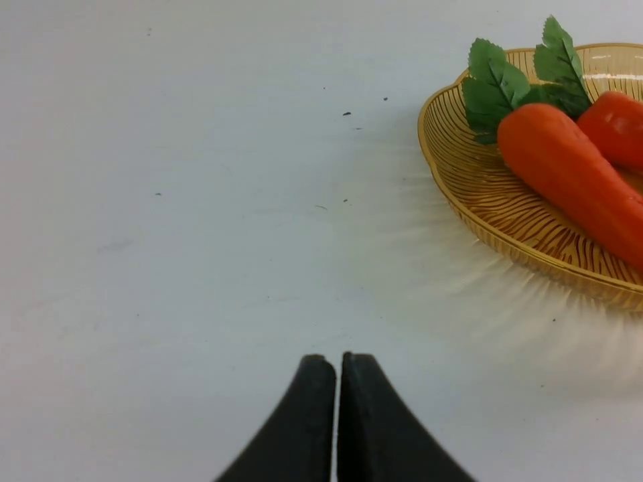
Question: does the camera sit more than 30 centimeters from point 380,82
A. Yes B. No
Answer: A.

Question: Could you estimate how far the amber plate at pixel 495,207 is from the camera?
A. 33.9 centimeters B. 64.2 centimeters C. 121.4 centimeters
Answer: A.

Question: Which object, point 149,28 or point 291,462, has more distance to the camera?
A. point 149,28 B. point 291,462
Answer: A.

